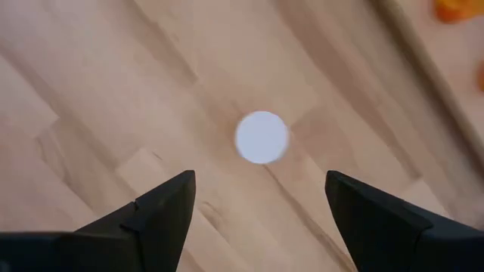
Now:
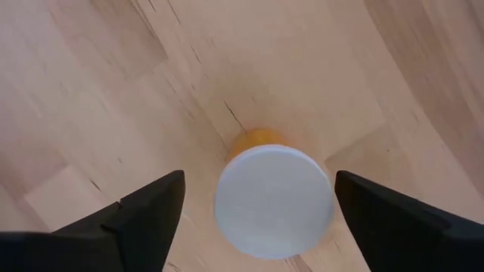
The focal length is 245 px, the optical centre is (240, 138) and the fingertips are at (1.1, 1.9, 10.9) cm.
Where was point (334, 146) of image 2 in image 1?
[294, 117]
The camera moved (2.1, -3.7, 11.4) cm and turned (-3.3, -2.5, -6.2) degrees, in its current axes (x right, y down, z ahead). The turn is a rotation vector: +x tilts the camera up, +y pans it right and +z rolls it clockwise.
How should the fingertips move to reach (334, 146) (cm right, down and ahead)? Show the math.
Match in image 1: (294, 117)
Lens distortion: small
With the camera's turn undone = (294, 117) rotated by (3.3, 2.5, 6.2) degrees = (308, 109)
Shift in y = 109 - 146 = -37 px
Pixels from centre = 109 - 138 = -29 px
Depth = (focal length * move down - pixels from centre * move ahead) / shift = (245 * (-3.7) - (-29) * 11.4) / (-37) = (-906.5 - (-330.6)) / (-37) = -575.9 / (-37) = 15.6 cm
Right of the camera = (x - centre x) * depth / focal length = (334 - 240) * 15.6 / 245 = 6.0 cm
Down from the camera = (y - centre y) * depth / focal length = (146 - 138) * 15.6 / 245 = 0.5 cm
From the fingertips = (right, down, depth) - fingertips = (6.0, 0.5, 15.6) - (1.1, 1.9, 10.9) = (4.9, -1.4, 4.7) cm
If I closed now, would that point be between the fingertips? no
